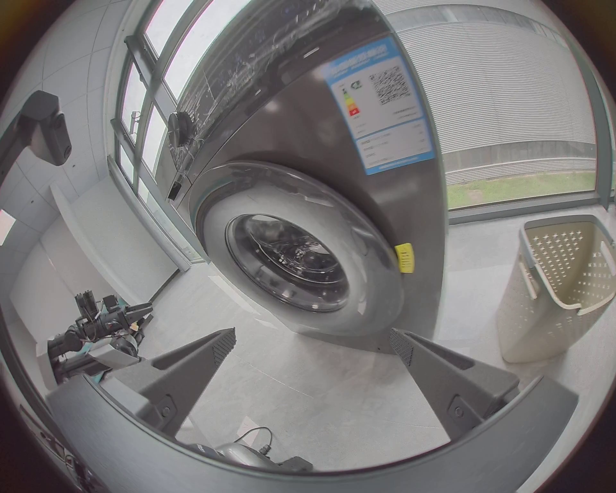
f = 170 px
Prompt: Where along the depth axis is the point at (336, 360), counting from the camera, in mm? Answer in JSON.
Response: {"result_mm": 558}

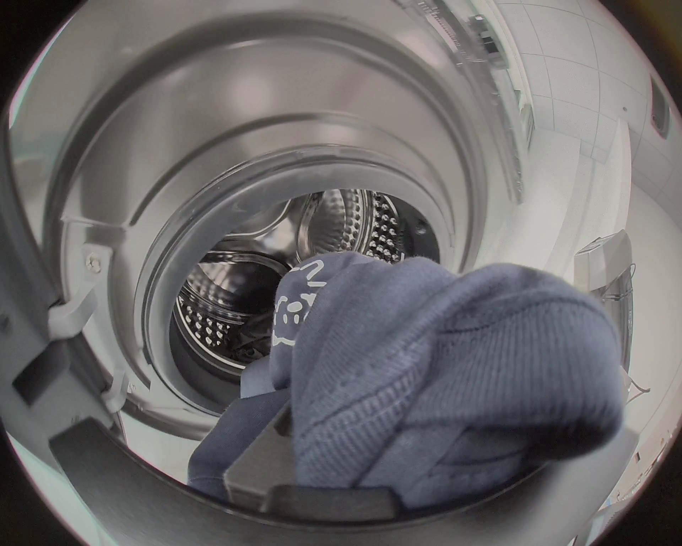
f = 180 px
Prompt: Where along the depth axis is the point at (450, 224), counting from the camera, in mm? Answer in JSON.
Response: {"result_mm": 174}

